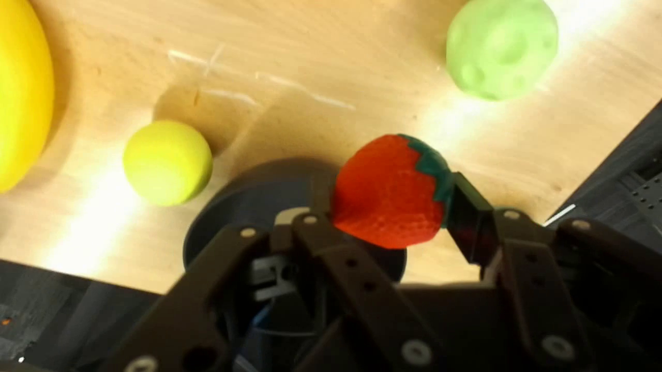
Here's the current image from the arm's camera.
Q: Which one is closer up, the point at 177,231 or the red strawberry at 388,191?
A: The red strawberry at 388,191.
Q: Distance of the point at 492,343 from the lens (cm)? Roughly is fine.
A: 8 cm.
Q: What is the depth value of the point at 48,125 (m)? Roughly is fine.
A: 0.26 m.
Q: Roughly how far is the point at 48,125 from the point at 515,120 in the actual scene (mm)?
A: 340 mm.
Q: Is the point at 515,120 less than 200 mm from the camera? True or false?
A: False.
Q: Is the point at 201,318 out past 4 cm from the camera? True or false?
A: True.
